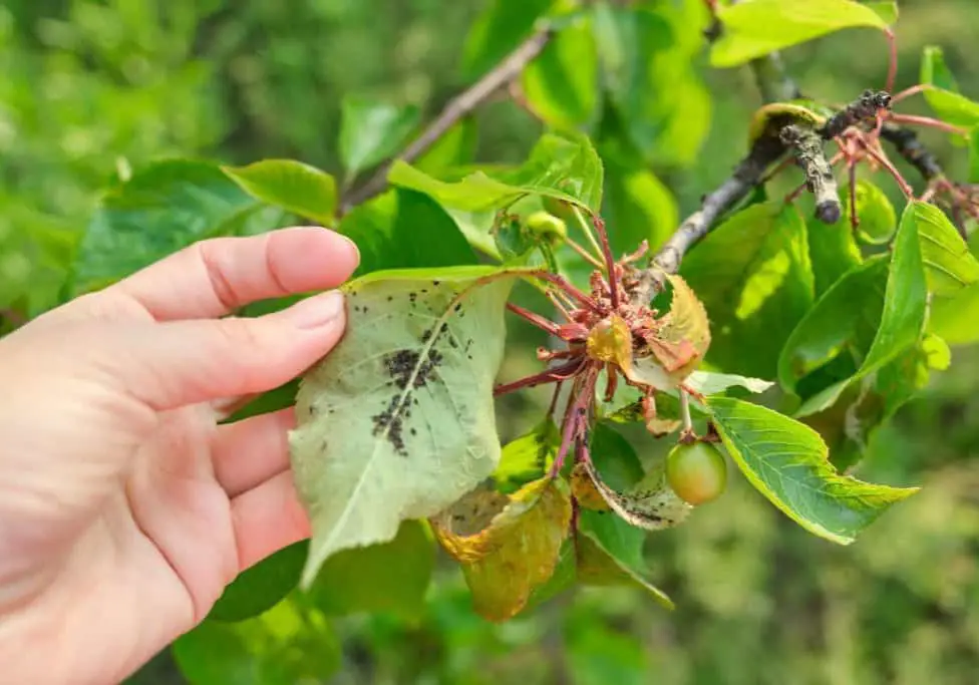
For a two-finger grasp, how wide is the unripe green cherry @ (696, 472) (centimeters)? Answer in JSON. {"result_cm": 1.4}
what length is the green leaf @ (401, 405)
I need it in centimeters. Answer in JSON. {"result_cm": 8.0}
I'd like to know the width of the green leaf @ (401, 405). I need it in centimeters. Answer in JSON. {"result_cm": 4.5}
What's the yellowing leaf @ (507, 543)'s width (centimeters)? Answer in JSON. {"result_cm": 2.8}
